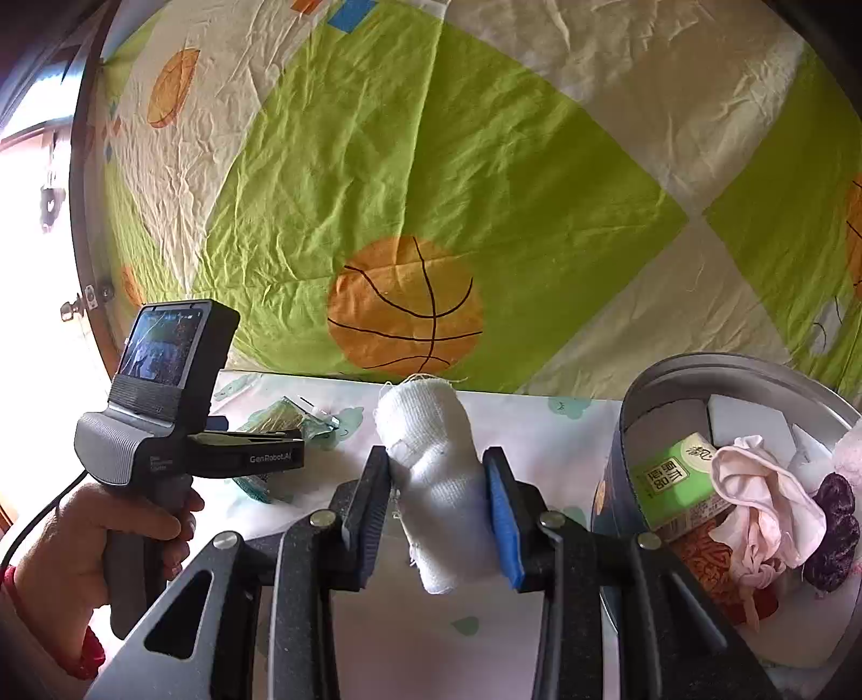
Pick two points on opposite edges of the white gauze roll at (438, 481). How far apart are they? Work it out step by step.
Real size ≈ 3.0 cm
Edges: (399, 492), (483, 470)
Size in the image = √((483 - 399)² + (492 - 470)²) = 87 px
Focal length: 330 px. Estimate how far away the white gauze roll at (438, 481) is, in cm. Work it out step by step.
Distance from the camera = focal length · real size / size in the image = 330 · 3.0 / 87 = 11.4 cm
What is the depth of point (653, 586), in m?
0.047
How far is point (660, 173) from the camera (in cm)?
16.5
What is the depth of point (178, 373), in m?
0.135
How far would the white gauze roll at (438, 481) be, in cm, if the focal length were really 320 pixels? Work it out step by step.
Distance from the camera = focal length · real size / size in the image = 320 · 3.0 / 87 = 11.0 cm
